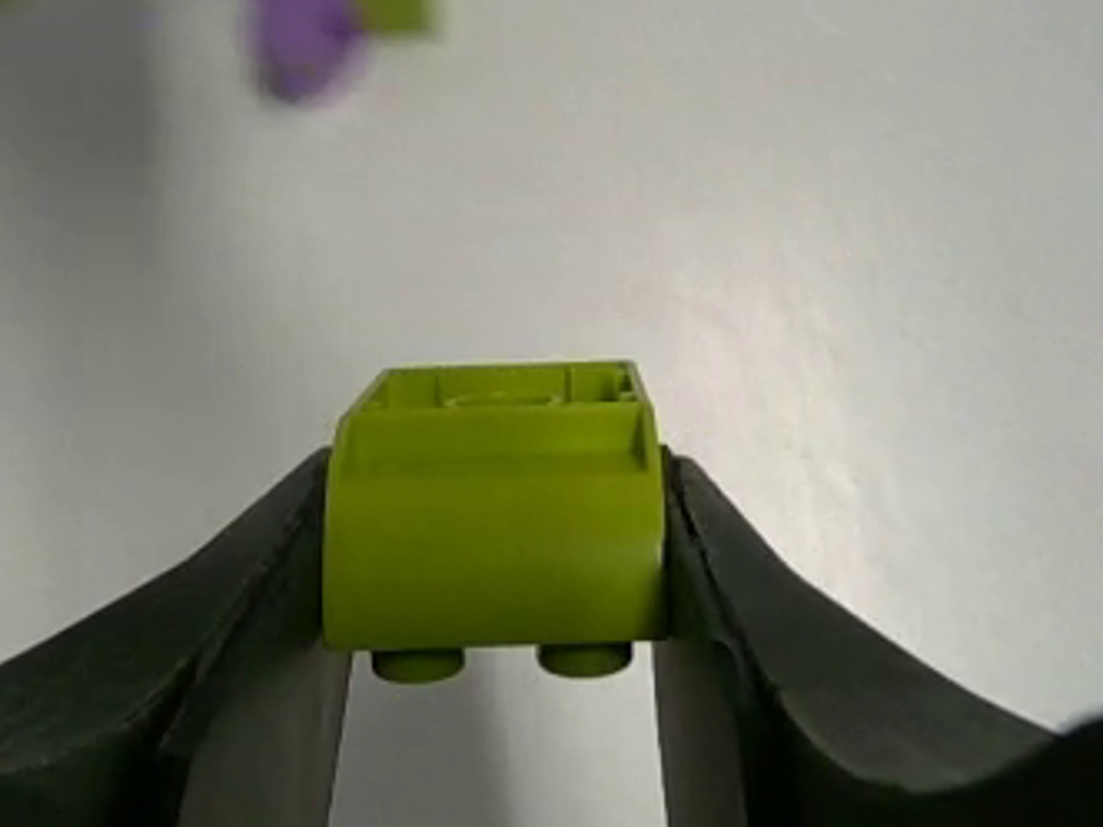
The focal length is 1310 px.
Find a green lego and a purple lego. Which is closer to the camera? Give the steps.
Green lego: pixel (490, 489), depth ≈ 11.9 cm
Purple lego: pixel (307, 31), depth ≈ 29.8 cm
Comparison: 11.9 < 29.8
Closer to the camera: green lego
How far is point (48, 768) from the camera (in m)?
0.061
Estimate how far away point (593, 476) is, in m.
0.120
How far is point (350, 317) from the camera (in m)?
0.316
